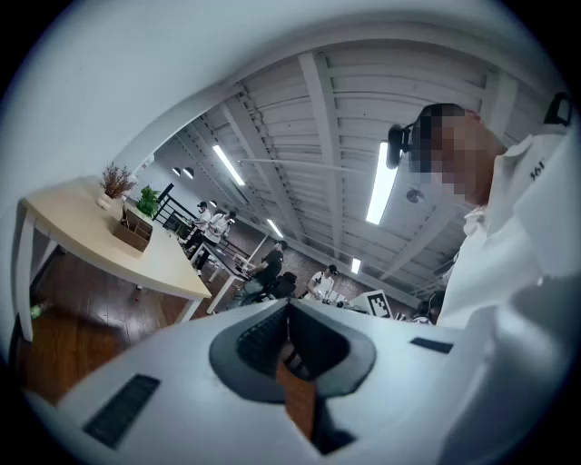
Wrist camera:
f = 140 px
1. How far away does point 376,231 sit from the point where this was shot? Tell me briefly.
That's 2.8 m.
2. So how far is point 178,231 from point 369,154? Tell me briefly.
Around 4.5 m, point to point.
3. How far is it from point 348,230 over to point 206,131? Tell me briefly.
The distance is about 4.8 m.
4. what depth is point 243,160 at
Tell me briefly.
Maybe 2.6 m.
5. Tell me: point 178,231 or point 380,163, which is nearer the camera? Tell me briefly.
Pretty sure it's point 380,163.
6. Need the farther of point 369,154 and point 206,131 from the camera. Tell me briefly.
I think point 206,131.
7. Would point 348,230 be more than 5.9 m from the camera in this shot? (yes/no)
no
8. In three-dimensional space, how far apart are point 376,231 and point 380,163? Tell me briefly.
roughly 2.2 m
